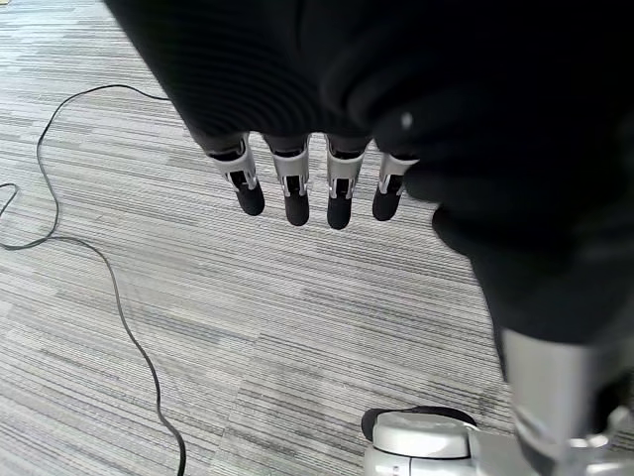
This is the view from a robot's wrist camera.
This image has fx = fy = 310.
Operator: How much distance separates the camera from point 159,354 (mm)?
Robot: Somewhere near 672 mm.
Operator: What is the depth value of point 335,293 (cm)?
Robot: Depth: 67 cm.
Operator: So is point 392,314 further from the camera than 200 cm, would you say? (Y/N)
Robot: N
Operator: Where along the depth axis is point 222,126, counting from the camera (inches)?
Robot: Maybe 3 in.
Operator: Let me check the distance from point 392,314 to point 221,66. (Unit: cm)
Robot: ~62 cm
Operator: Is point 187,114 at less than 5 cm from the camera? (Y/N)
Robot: N
